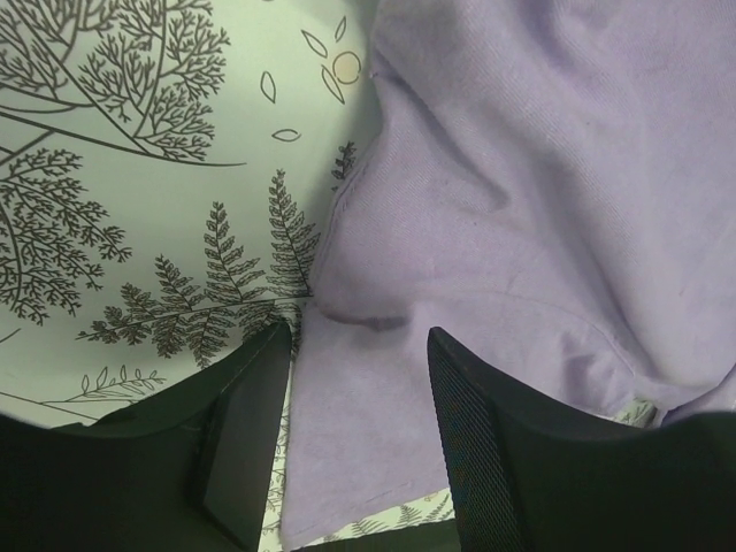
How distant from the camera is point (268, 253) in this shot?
0.427ft

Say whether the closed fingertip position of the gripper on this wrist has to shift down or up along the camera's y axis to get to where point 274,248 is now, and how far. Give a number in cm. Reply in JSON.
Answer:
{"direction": "up", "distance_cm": 2.7}

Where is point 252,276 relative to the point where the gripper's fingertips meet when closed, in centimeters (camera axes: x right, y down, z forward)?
(-3.0, -1.9, -1.6)

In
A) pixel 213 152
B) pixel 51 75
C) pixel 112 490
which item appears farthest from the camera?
pixel 213 152

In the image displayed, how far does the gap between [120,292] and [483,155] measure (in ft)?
0.35

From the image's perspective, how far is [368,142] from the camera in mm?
121

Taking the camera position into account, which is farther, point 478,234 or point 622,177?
point 478,234

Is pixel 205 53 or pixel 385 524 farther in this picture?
pixel 385 524

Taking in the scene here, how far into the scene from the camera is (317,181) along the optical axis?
122 mm

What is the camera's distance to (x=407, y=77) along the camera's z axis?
10.6 centimetres

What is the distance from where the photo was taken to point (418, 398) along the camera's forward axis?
211 mm

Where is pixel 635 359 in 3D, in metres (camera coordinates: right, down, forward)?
(0.161, 0.046, 0.260)

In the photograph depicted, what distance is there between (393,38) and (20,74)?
0.07m

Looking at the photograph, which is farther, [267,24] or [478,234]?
[478,234]

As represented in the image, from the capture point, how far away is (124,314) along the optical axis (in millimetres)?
124

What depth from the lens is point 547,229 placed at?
16.3cm

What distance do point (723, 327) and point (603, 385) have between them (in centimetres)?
12.9

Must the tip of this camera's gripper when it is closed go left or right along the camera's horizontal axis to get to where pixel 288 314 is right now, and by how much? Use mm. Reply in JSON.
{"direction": "left", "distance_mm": 22}

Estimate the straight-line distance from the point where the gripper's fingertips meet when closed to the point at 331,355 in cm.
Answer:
2.3

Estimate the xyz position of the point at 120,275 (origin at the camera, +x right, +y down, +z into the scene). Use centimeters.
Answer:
(-6.2, -0.1, 11.6)

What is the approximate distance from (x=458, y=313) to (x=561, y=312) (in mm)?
61

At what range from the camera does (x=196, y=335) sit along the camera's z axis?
0.453 feet

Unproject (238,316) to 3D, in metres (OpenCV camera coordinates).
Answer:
(-0.037, 0.011, 0.140)

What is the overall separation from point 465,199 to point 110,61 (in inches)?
4.07

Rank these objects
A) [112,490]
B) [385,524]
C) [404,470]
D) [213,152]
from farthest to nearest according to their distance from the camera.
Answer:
[385,524] > [404,470] > [213,152] > [112,490]

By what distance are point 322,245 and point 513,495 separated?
8.3cm

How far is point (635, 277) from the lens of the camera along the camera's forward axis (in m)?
0.18
